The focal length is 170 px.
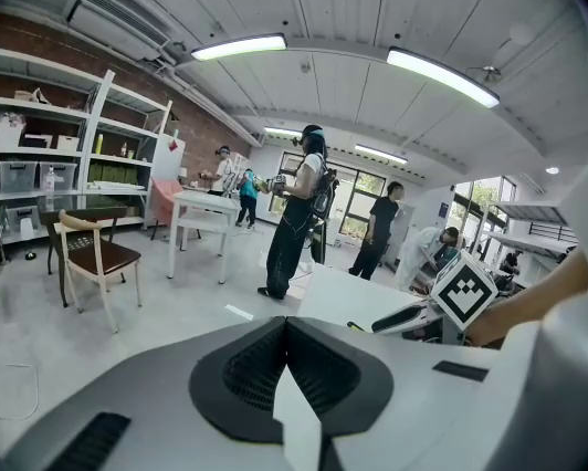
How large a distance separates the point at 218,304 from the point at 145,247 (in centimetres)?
133.5

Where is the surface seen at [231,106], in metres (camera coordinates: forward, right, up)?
(3.338, -1.493, 3.173)

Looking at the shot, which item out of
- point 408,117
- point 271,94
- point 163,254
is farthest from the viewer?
point 271,94

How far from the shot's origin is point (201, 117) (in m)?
2.94

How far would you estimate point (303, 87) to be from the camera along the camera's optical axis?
2.28 meters

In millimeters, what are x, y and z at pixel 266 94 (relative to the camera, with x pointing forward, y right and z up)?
(2676, -500, 2769)

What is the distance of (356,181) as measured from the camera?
4.61 metres

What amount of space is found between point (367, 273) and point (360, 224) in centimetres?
257.3

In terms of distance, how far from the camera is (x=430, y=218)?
446.7 centimetres

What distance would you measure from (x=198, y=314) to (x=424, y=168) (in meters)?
5.49

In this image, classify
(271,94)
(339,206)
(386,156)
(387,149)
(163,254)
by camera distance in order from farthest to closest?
(339,206)
(387,149)
(386,156)
(271,94)
(163,254)

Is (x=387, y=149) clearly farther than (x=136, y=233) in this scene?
Yes

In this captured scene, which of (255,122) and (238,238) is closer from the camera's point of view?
(238,238)

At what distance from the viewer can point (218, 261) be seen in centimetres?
198.7

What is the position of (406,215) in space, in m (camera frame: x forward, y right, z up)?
(4.343, 3.251, 0.598)

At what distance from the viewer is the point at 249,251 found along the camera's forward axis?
8.643 feet

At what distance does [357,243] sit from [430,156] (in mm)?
3006

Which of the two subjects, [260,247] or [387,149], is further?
[387,149]

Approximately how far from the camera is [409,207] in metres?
4.30

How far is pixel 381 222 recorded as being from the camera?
2275 millimetres

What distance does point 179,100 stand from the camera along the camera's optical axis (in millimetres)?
2256

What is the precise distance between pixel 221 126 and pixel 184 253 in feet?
11.70

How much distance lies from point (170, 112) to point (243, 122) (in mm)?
2512
